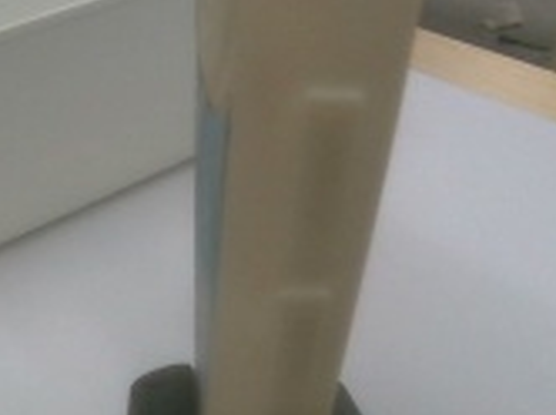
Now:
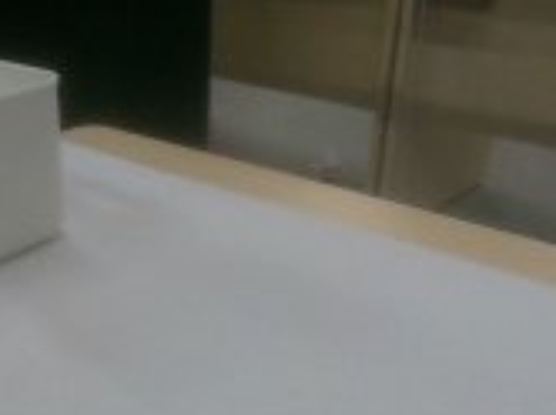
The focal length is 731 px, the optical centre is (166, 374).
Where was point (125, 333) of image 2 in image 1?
hidden
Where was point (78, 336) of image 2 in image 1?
hidden
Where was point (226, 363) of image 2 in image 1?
[456, 329]
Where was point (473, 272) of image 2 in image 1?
out of view
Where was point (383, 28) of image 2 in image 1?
out of view
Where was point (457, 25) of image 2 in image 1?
out of view
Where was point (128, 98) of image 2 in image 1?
out of view
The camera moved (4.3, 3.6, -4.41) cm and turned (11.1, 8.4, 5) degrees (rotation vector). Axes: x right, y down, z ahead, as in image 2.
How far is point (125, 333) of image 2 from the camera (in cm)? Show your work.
Match in image 1: hidden, so can't triangulate
Estimated depth: about 36.3 cm
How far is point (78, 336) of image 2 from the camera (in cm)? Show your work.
Match in image 1: hidden, so can't triangulate
Estimated depth: about 36.1 cm
